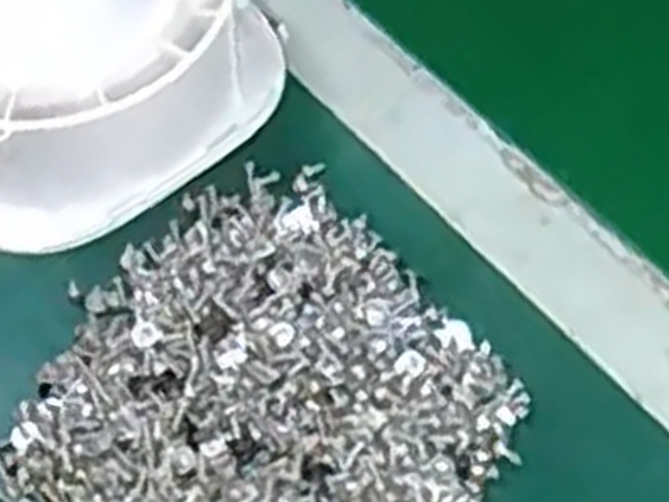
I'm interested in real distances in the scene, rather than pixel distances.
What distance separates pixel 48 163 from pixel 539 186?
165 millimetres

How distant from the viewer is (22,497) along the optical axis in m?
0.336

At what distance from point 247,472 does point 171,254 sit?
0.266 ft

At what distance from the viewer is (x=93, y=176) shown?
39.8 centimetres

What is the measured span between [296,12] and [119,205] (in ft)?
0.339

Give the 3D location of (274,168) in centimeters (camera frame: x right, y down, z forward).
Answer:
(-2.0, -2.8, 40.3)

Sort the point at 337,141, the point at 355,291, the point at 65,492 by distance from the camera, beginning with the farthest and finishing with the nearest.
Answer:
the point at 337,141 > the point at 355,291 > the point at 65,492

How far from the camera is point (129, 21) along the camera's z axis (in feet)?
1.226

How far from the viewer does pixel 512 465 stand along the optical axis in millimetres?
346

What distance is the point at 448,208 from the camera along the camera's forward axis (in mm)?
393

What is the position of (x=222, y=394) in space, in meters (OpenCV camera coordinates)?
(-0.033, 0.042, 0.347)

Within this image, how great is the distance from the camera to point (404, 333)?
0.366m

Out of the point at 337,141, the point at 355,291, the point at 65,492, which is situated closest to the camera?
the point at 65,492

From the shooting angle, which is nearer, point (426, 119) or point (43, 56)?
point (43, 56)

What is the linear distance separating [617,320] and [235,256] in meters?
0.120

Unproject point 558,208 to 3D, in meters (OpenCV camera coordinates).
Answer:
(0.073, -0.014, 0.397)

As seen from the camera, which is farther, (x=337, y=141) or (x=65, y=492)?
(x=337, y=141)

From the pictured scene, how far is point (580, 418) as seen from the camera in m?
0.357

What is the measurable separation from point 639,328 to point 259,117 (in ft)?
0.472

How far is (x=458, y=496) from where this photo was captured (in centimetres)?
33.9

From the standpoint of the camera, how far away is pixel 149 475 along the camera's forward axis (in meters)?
0.335

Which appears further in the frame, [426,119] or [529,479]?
[426,119]

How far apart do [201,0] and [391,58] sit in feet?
0.257
